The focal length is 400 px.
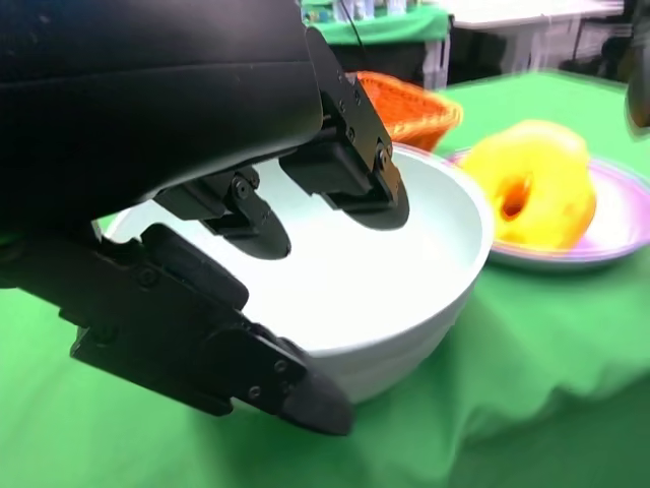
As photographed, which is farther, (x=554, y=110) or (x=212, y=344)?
(x=554, y=110)

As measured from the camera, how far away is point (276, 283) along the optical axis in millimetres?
238

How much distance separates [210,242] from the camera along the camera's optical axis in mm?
222

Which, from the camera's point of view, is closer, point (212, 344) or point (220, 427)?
point (212, 344)

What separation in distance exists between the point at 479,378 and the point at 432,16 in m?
0.903

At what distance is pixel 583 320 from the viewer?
24.8 cm

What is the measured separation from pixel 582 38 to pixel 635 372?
2.908 m

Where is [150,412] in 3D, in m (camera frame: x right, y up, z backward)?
(-0.096, -0.089, -0.210)

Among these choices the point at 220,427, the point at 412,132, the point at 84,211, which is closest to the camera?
the point at 84,211

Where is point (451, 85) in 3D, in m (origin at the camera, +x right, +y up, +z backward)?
(0.332, 0.441, -1.103)

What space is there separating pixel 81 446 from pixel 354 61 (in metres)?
0.889

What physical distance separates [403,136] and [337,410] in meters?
0.246

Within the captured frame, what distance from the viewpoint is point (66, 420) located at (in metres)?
0.208

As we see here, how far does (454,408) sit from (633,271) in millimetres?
183

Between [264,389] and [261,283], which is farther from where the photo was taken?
[261,283]

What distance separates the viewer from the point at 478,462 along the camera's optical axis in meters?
0.184

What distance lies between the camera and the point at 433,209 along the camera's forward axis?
210 millimetres

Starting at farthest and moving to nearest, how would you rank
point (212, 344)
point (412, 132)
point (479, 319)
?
1. point (412, 132)
2. point (479, 319)
3. point (212, 344)

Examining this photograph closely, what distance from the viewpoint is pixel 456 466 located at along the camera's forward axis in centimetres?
18.2

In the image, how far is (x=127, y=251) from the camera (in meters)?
0.070

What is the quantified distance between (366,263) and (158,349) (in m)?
0.175

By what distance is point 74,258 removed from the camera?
0.061 m

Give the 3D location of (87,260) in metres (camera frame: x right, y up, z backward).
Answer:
(-0.038, -0.002, -0.062)
